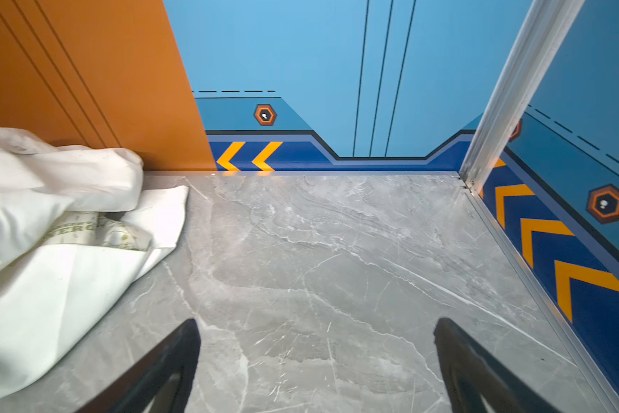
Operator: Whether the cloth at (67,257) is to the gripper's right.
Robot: no
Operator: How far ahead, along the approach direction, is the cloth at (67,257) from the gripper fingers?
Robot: roughly 17.2cm
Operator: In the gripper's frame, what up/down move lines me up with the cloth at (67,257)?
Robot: down by 11.1cm
